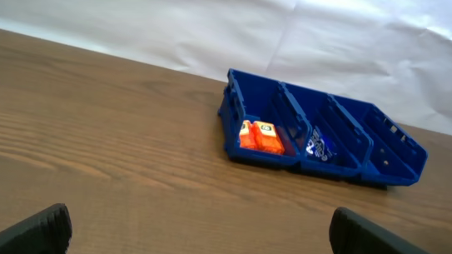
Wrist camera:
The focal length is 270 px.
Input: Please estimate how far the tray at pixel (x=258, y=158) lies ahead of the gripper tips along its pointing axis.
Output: ~251 mm
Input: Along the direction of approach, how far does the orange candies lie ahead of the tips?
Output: ~290 mm
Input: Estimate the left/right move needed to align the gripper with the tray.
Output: 73 mm to the right
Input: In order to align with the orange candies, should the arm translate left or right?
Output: right
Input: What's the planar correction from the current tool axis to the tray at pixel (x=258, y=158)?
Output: 73 mm to the right, 138 mm down
